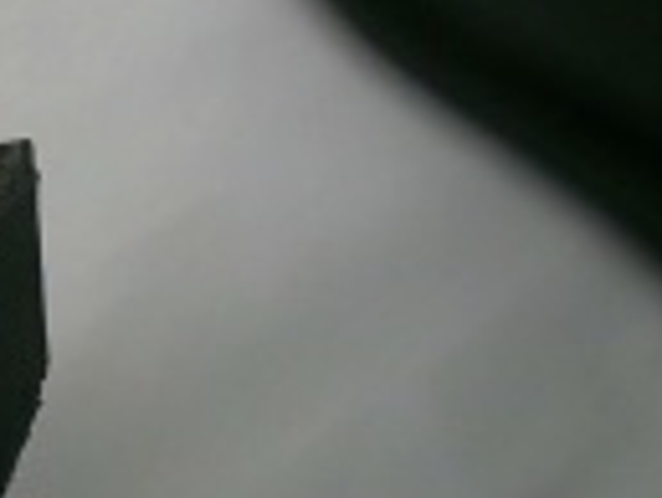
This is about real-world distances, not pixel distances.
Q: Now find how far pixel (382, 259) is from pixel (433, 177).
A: It comes to 1.9 cm.
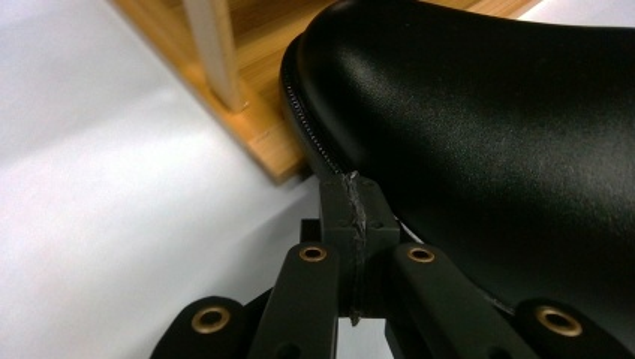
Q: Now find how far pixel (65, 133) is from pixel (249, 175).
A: It comes to 8.3 cm.
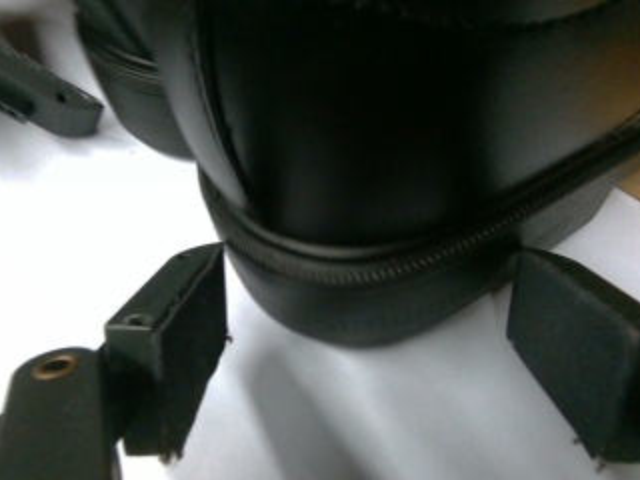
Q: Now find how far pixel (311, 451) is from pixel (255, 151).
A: It comes to 7.1 cm.
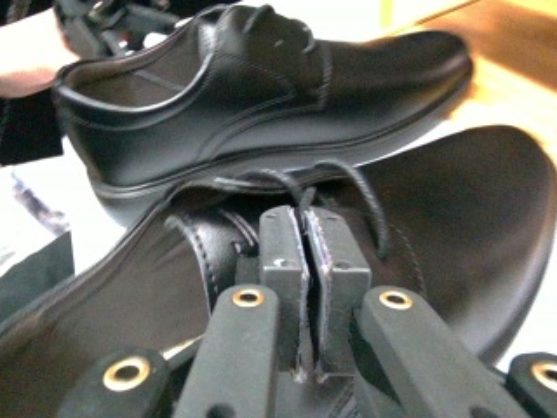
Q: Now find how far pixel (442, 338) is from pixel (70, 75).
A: It comes to 22.5 cm.
